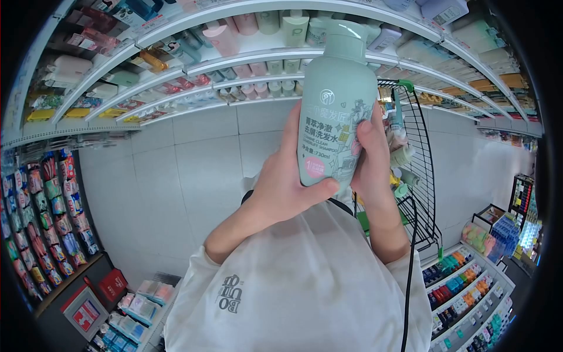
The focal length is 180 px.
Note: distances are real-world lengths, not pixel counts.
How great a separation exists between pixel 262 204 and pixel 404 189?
0.797 metres

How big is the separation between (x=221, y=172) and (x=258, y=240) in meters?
1.272

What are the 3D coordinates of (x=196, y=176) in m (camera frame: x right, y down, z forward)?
(-0.685, -0.037, 1.483)

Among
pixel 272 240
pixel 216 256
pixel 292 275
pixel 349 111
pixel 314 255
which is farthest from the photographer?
pixel 216 256

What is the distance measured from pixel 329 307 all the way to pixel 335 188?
0.455 ft

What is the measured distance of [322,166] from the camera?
18.9 cm

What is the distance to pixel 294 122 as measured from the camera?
0.200 meters

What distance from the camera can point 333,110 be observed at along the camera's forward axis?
0.152m

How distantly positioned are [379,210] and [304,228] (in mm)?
122

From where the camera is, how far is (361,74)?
0.135 metres

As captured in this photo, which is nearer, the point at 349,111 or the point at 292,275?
the point at 349,111

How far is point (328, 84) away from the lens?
5.59 inches

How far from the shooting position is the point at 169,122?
139.6cm

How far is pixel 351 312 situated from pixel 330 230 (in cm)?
15.2

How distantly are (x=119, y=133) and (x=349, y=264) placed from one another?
175.2cm

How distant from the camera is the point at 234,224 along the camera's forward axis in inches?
10.58

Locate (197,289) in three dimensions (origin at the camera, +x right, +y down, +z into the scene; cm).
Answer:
(-12.4, 17.6, 23.1)

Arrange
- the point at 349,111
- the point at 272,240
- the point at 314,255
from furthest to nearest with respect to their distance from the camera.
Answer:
the point at 272,240, the point at 314,255, the point at 349,111

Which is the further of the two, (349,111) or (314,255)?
(314,255)

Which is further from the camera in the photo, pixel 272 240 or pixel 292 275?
pixel 272 240

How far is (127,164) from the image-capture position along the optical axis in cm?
147.3

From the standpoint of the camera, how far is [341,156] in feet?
0.582

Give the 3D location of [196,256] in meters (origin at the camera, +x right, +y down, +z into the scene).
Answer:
(-0.151, 0.148, 0.305)
